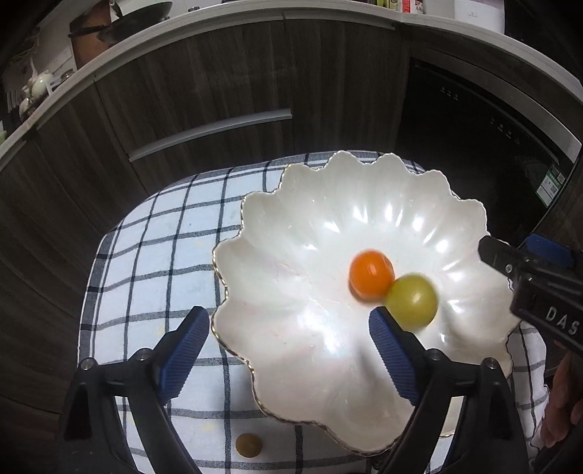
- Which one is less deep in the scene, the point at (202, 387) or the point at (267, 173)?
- The point at (202, 387)
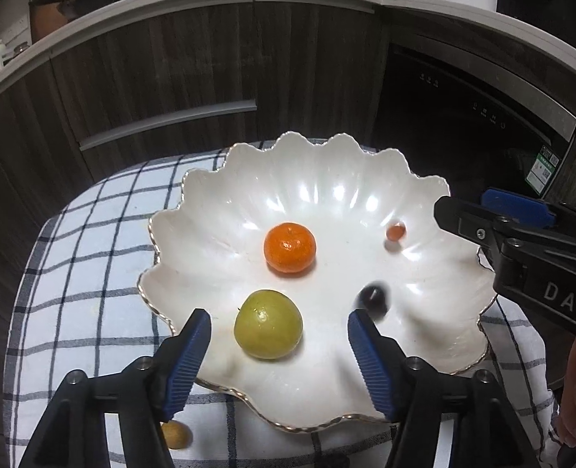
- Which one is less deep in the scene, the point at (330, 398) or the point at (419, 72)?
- The point at (330, 398)
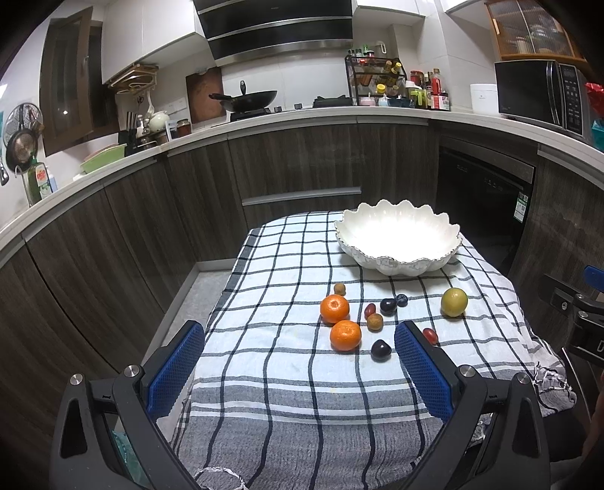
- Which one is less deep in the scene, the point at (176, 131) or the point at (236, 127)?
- The point at (236, 127)
